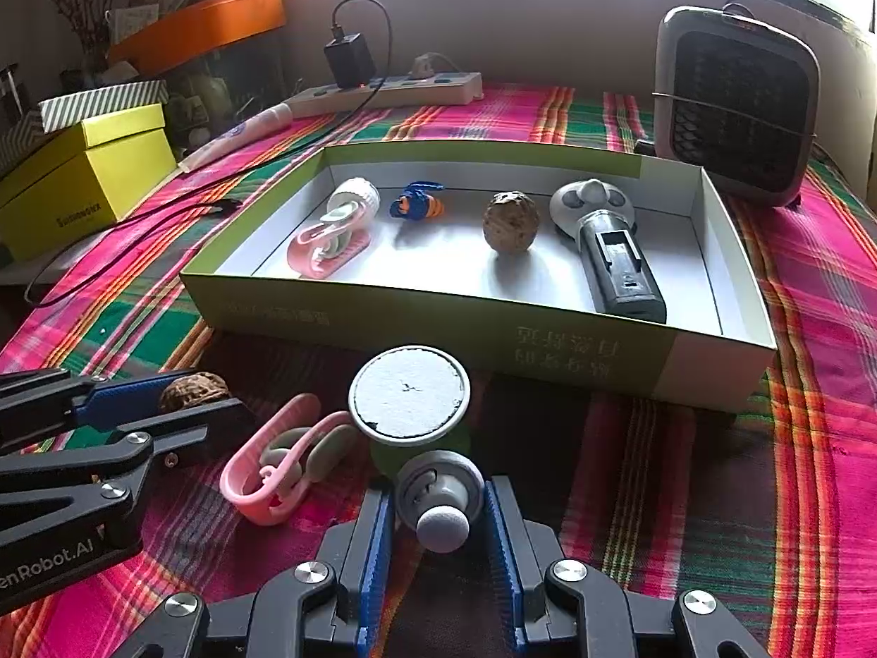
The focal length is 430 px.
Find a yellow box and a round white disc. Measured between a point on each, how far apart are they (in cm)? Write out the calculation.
Yellow box: at (85, 179), depth ≈ 31.4 cm
Round white disc: at (409, 392), depth ≈ 12.0 cm
Offset across the image ≈ 42.6 cm
Depth offset = 31.4 − 12.0 = 19.4 cm
Distance = √(offset across the image² + depth offset²) = √(42.6² + 19.4²) = 46.8 cm
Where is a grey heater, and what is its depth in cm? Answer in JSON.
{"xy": [737, 105], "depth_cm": 18.3}
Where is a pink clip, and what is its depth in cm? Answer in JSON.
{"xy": [283, 465], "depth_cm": 12.6}
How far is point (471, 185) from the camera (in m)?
0.250
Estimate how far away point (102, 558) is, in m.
0.074
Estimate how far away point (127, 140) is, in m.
0.349
